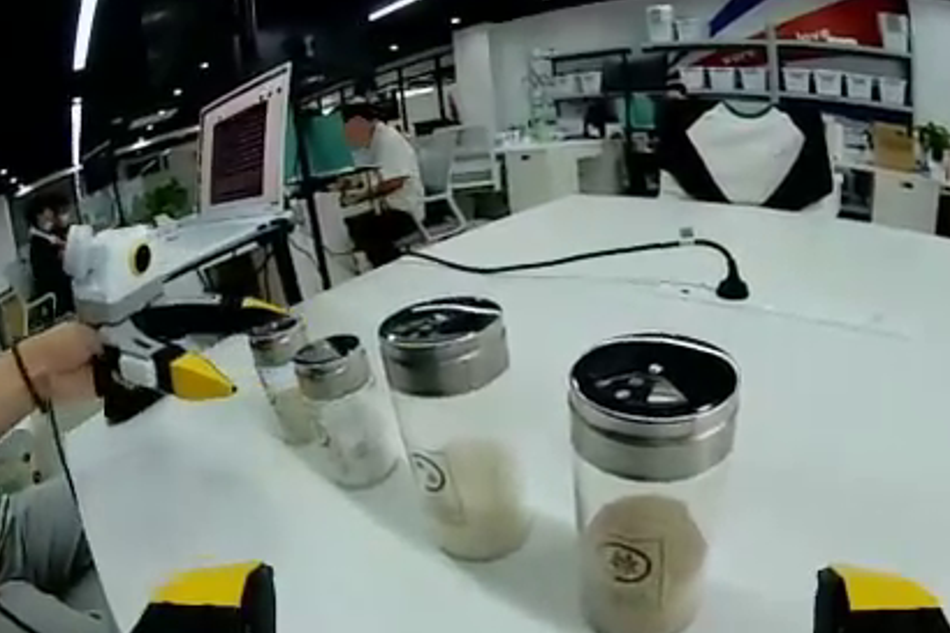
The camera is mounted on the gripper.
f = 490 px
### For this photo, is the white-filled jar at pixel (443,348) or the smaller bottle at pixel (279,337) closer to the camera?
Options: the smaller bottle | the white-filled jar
the white-filled jar

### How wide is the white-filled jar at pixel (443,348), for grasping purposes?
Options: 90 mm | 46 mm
46 mm

